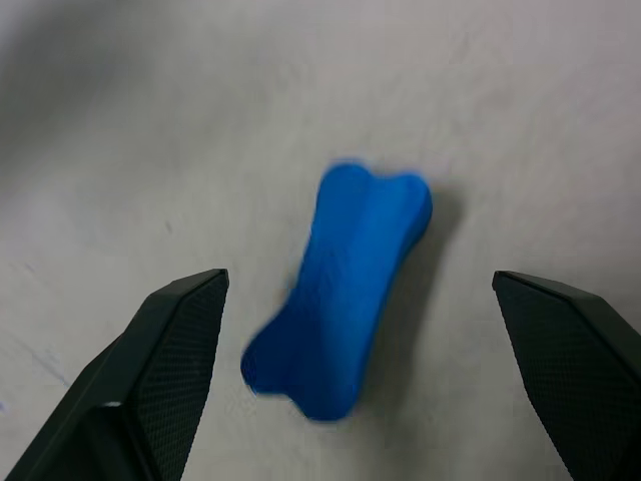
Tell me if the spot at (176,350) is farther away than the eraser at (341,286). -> no
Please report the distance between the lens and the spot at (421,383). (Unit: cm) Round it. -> 10
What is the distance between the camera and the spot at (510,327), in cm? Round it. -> 9
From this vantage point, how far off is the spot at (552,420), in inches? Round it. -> 3
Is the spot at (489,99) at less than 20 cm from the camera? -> yes
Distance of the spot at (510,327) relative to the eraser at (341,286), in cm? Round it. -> 4
